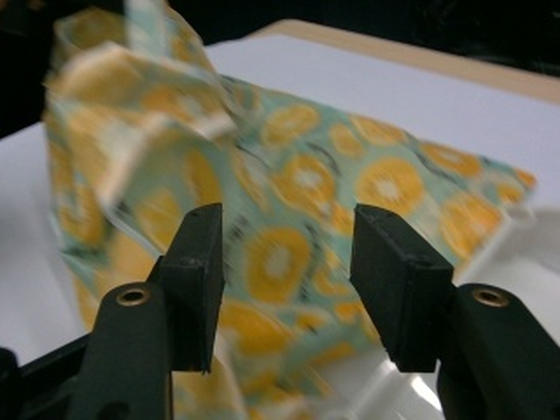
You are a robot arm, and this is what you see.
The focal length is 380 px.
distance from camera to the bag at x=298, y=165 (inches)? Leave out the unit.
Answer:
10.7
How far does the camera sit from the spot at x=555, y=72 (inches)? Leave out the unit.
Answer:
63.4
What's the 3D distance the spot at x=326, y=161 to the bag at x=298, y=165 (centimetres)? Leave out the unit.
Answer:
2.2
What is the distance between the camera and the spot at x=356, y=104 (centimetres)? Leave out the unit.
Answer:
40.1
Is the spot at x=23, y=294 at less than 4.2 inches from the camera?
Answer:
No
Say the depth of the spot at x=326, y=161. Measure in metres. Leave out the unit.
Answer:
0.277
